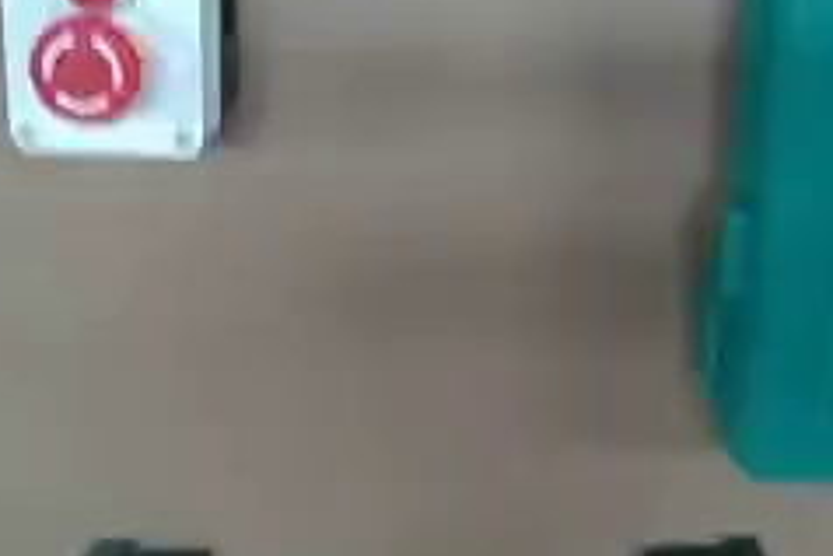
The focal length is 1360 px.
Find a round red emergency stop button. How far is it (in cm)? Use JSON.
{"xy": [89, 75], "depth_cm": 46.9}
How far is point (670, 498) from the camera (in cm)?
60.8
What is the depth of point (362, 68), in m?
0.554
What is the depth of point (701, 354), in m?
0.588
